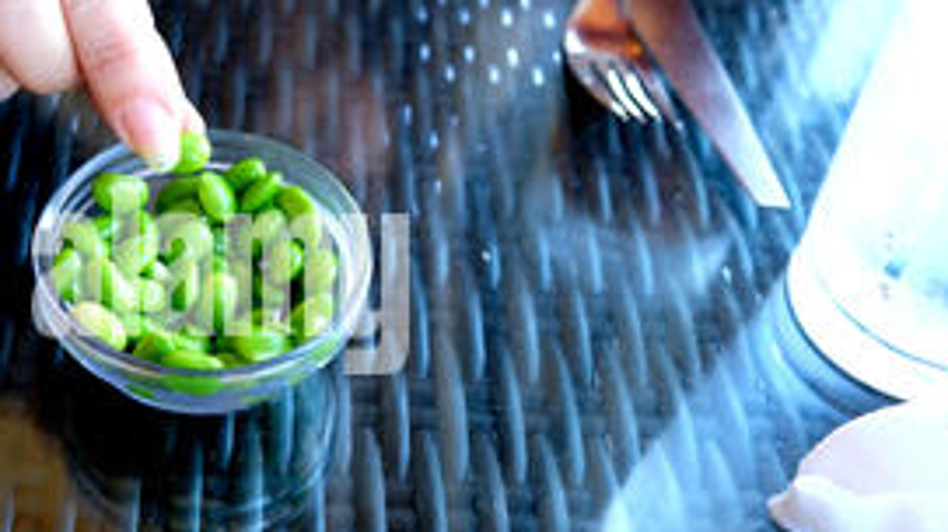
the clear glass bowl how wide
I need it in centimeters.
About 9.4 cm

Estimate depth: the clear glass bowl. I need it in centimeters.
About 57.1 cm

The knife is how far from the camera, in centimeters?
About 71.8 cm

